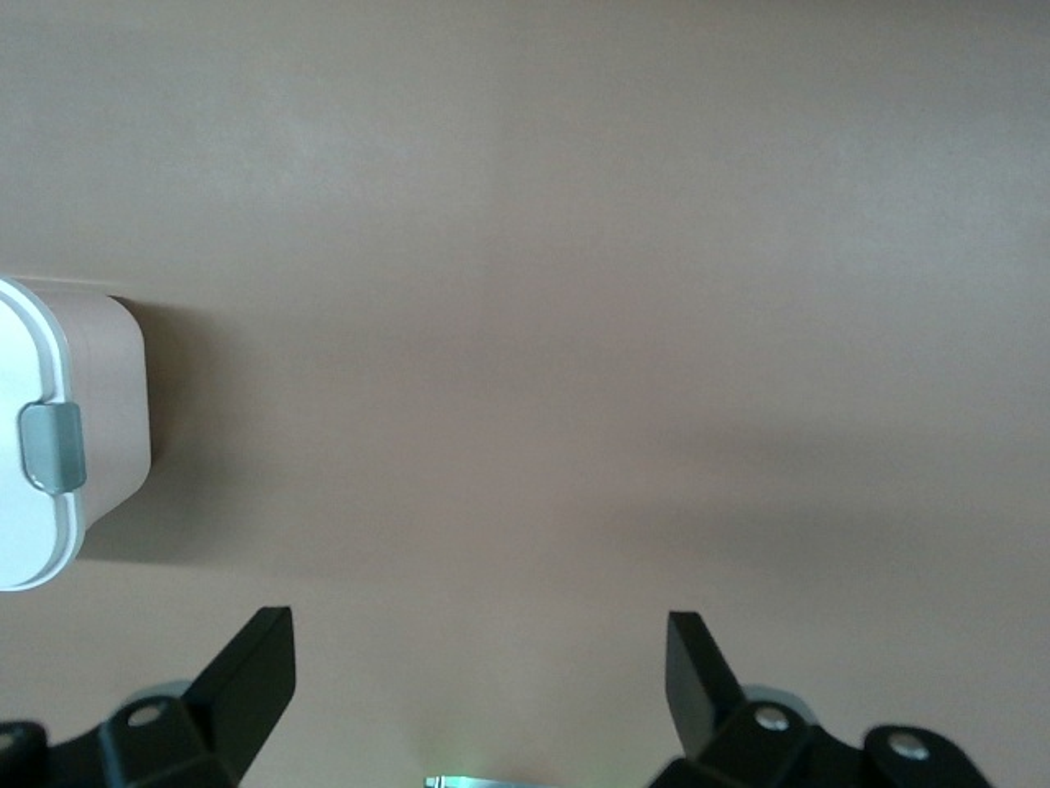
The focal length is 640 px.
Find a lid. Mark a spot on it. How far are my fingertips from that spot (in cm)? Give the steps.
Where the fingertips would meet: at (487, 627), depth ≈ 16.4 cm
Lid: at (41, 435), depth ≈ 43.7 cm
Forward = object depth − fingertip depth = 43.7 − 16.4 = 27.3 cm
Right of the fingertips ≈ -32.8 cm
Down from the fingertips ≈ -3.2 cm
Distance = √(forward² + right² + down²) = √(27.3² + (-32.8)² + (-3.2)²) = 42.8 cm
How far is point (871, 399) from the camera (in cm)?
58.0
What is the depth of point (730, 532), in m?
0.610
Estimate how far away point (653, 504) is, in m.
0.606
